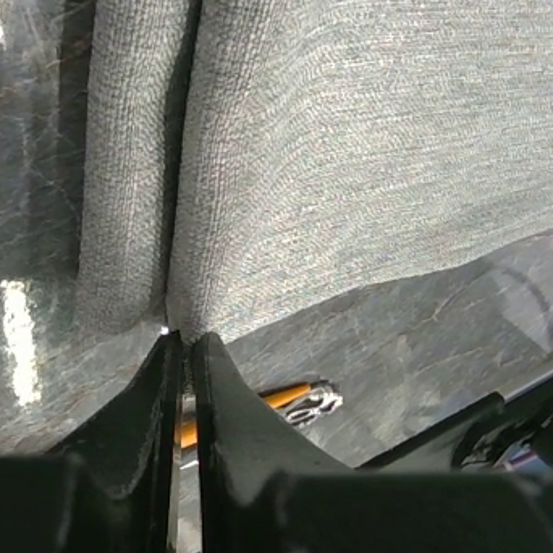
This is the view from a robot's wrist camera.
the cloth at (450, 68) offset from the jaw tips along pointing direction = 51 mm
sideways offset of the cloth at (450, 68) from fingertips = right 62 mm
